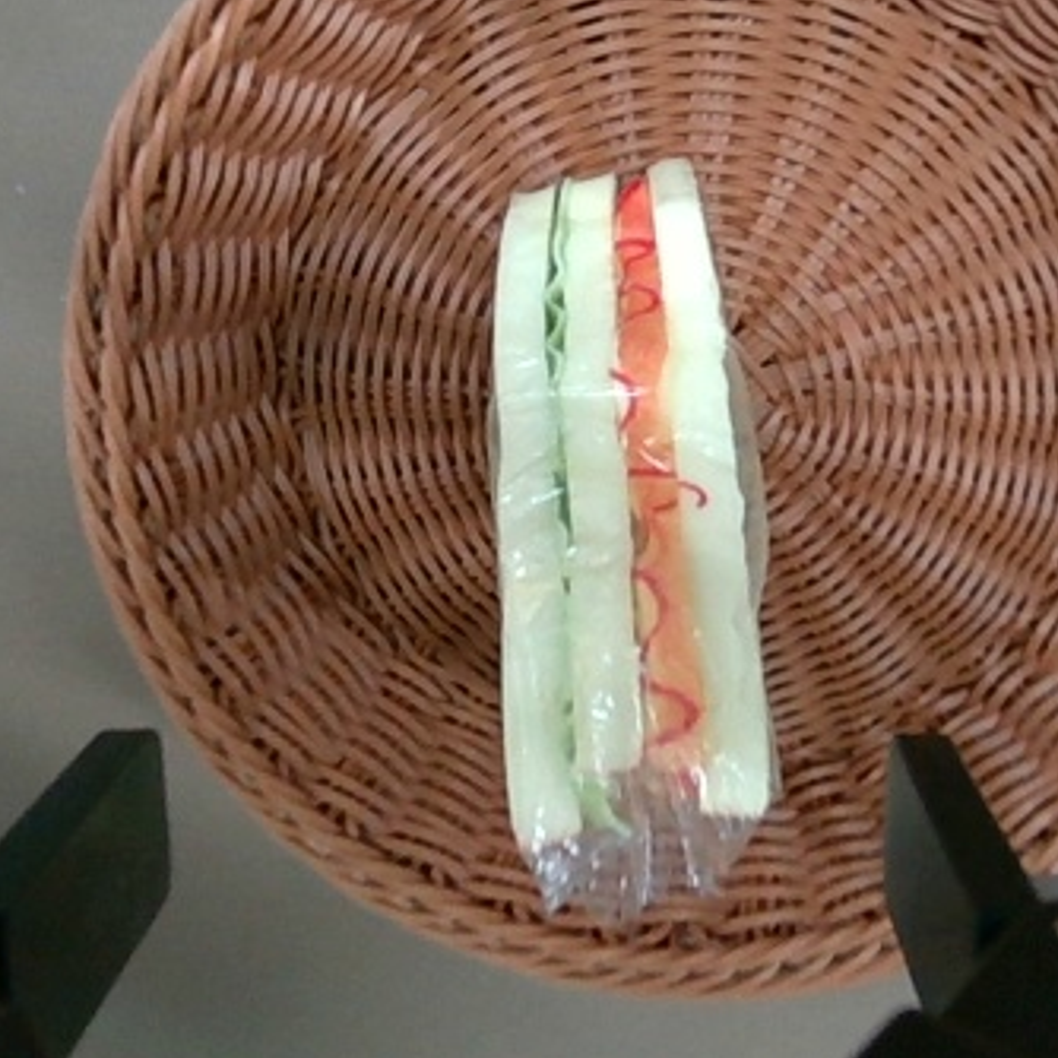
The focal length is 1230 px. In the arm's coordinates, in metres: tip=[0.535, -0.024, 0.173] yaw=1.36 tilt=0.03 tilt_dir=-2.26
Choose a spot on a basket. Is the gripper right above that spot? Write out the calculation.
Basket: pixel (1031, 216)
Going straight down, the gripper lands at: (569, 576)
Error right in the picture: about 0.110 m
Error up in the picture: about 0.064 m
Picture right, in the arm's axes = (cos(yaw), sin(yaw)) = (cos(1.36), sin(1.36)) = (0.209, 0.978)
Picture up, in the arm's axes = (-sin(yaw), cos(yaw)) = (-0.978, 0.209)
Move = error right * picture right + error up * picture up = 0.110 * (0.209, 0.978) + 0.064 * (-0.978, 0.209) = (-0.040, 0.121) m
Target = tip + move = (0.535, -0.024) + (-0.040, 0.121) = (0.495, 0.097) m
Length of the move = sqrt((-0.040)^2 + 0.121^2) = 0.127 m
Lined up (within 0.02 m)? 0.127 >= 0.02, so no
